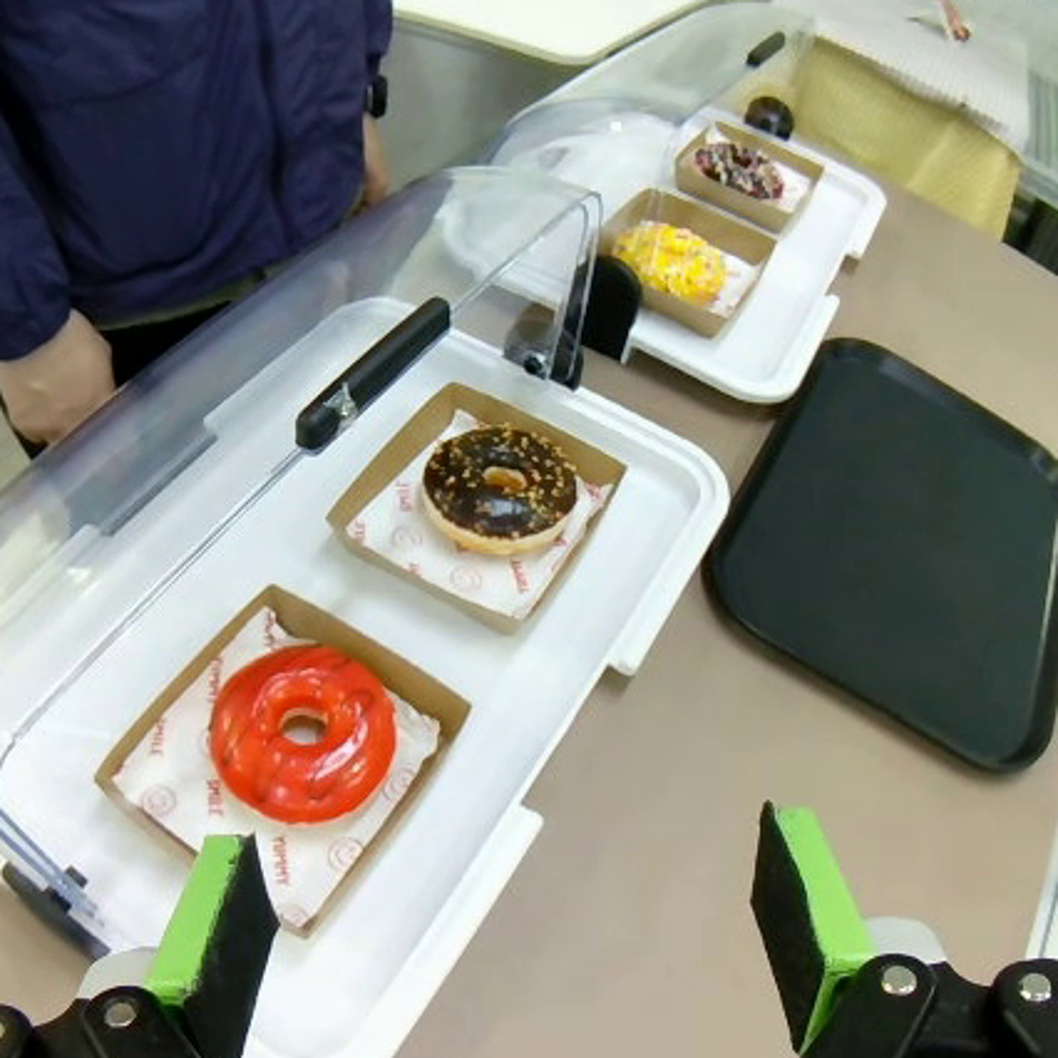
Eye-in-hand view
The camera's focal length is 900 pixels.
What's nearer the camera in this picture, the donut @ x=289, y=781 or the black tray? -> donut
Judging from the image, how far is the donut @ x=289, y=781 from the black tray @ x=897, y=540? (in centimeters) Number only. -> 45.0
How wide does the hand have to open to take the donut @ x=289, y=781? (in centimeters) Number only. -> 8.9
